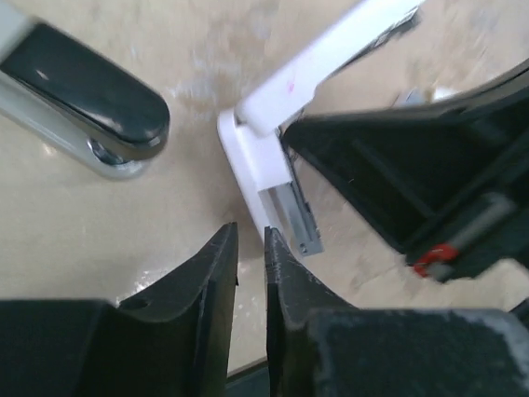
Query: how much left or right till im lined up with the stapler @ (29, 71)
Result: left 0.080 metres
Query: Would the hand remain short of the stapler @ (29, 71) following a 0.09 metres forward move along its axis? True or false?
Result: false
